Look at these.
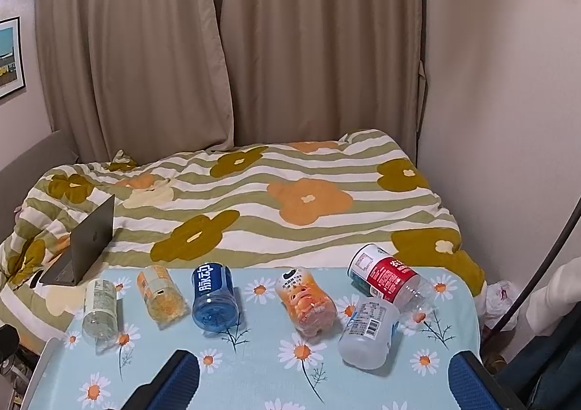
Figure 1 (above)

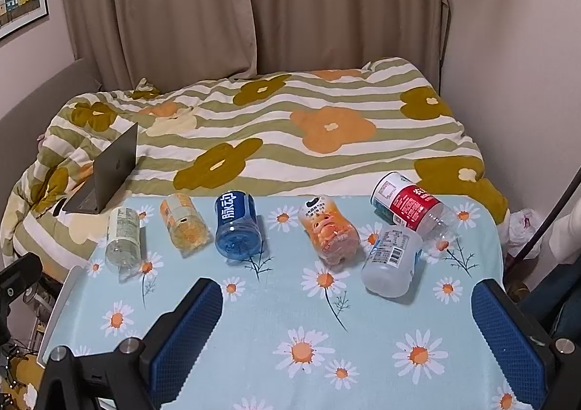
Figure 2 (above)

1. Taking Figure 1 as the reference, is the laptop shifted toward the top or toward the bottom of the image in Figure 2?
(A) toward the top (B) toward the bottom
(A) toward the top
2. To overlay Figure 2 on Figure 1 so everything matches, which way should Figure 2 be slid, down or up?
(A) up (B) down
(B) down
